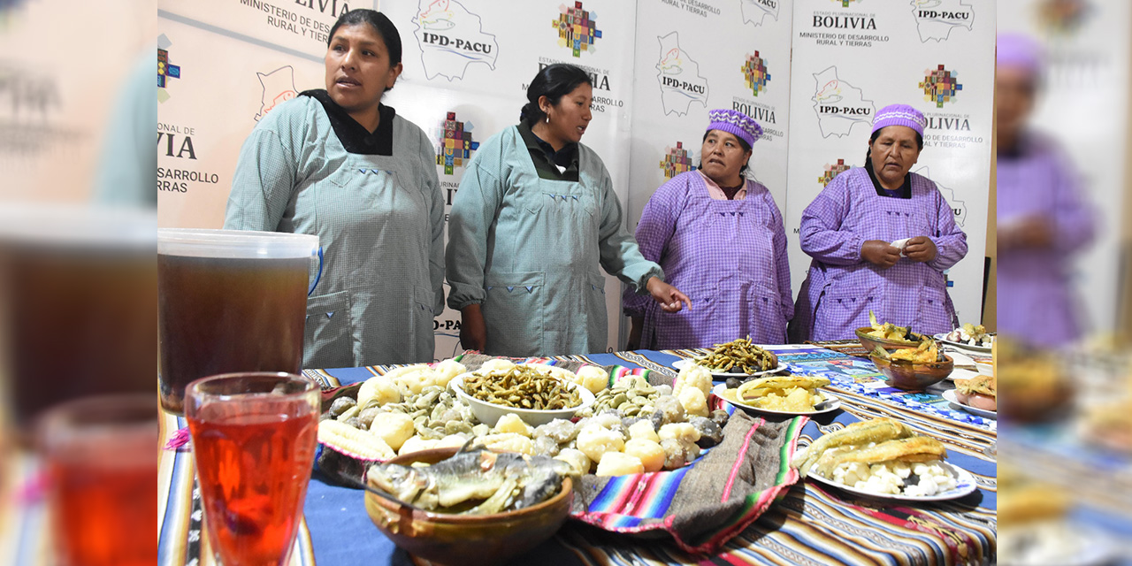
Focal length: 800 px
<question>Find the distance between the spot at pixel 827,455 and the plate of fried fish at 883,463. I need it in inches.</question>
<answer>3.0</answer>
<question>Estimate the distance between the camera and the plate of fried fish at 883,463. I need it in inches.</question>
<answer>45.4</answer>
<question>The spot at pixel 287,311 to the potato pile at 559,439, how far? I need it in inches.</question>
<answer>19.0</answer>
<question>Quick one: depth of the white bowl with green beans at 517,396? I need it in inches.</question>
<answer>52.8</answer>
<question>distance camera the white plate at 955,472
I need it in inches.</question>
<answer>46.8</answer>
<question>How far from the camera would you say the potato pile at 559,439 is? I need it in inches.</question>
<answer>47.3</answer>
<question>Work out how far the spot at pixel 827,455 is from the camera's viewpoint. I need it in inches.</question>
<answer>46.6</answer>
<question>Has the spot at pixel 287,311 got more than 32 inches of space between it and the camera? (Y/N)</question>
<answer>Y</answer>
